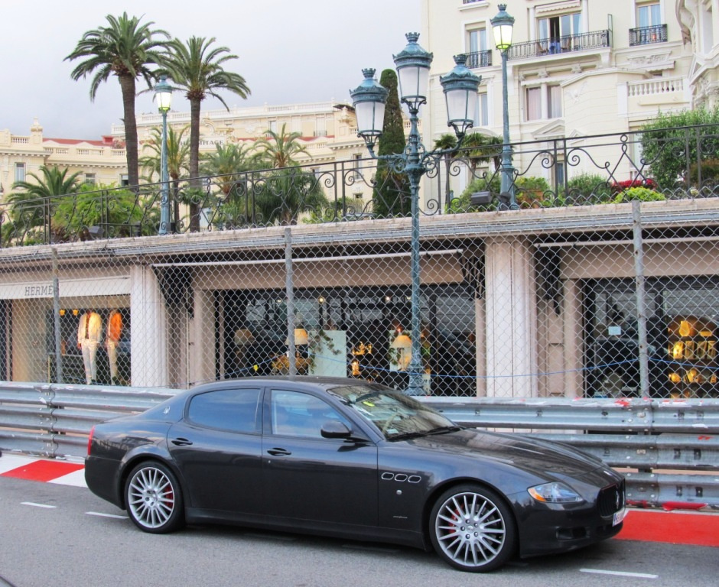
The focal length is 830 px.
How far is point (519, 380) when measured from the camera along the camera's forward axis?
10.2m

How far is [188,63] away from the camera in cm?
3525

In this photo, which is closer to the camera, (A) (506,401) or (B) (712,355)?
(A) (506,401)

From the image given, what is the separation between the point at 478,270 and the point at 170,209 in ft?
21.1

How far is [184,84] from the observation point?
3528 cm

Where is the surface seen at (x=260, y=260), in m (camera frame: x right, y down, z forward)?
(-1.42, -0.48, 11.95)

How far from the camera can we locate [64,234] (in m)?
16.9

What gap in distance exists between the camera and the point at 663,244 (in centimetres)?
964

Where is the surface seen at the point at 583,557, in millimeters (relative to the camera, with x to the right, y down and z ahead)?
(1637, 1927, 6062)

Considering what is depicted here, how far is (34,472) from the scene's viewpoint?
9.86 meters

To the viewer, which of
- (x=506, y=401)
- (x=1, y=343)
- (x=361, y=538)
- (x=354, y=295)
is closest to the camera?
(x=361, y=538)

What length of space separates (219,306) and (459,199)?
13.7 feet

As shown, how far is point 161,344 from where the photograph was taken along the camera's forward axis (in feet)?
42.3

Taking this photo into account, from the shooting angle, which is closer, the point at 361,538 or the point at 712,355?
the point at 361,538

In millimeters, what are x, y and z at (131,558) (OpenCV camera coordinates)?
(-1724, 2009, 6301)

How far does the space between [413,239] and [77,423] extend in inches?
184

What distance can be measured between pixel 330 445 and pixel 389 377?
5.99m

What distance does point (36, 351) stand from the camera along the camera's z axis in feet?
53.2

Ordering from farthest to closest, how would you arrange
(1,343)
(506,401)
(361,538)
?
(1,343), (506,401), (361,538)

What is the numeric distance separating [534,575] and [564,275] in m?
5.33

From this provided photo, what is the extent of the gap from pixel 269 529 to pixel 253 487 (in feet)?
1.22

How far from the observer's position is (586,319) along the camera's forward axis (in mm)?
10828

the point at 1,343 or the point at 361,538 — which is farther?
the point at 1,343
